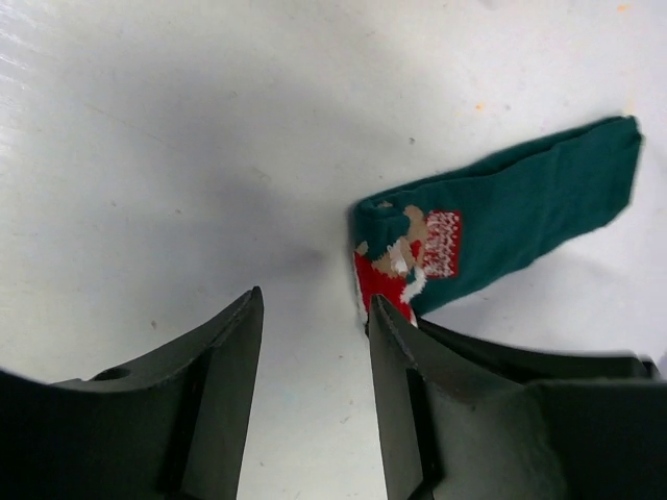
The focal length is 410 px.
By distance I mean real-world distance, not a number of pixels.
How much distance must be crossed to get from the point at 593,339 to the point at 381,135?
367 mm

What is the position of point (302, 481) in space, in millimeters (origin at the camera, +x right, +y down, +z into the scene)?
(-20, 156, 276)

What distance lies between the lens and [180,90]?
140 millimetres

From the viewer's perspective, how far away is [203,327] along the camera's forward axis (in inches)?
4.14

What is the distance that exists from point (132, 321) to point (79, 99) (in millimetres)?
87

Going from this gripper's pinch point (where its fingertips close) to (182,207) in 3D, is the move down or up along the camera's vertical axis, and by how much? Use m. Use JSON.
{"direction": "up", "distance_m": 0.035}

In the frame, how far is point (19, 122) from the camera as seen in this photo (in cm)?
12.2

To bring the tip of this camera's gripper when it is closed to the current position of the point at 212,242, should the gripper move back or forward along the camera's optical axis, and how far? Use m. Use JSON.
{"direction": "forward", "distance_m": 0.020}

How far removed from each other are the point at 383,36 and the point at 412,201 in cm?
7.5

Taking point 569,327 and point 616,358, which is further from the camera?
point 569,327

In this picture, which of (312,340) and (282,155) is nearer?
(282,155)

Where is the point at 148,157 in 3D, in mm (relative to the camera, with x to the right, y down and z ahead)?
(-65, -34, 144)

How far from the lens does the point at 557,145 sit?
242 mm

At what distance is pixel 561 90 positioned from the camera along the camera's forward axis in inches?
9.10

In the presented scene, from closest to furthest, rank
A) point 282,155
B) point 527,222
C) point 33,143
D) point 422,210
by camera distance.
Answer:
point 33,143 < point 282,155 < point 422,210 < point 527,222

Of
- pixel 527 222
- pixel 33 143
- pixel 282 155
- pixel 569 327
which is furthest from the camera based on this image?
pixel 569 327

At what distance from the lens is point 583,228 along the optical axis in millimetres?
294

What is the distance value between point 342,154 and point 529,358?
13.2 centimetres

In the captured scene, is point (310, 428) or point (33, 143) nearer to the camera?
point (33, 143)

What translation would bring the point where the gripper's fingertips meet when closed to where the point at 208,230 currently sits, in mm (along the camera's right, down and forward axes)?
(-44, -27, 17)

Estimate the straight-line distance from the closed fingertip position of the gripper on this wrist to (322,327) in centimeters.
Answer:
7.6

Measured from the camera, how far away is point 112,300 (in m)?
0.16

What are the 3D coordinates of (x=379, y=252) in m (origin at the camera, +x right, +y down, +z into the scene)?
(0.022, 0.000, 0.189)

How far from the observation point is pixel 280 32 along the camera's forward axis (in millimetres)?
147

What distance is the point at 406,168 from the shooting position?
20.2 cm

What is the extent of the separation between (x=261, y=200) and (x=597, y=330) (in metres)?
0.40

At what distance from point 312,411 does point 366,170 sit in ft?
0.49
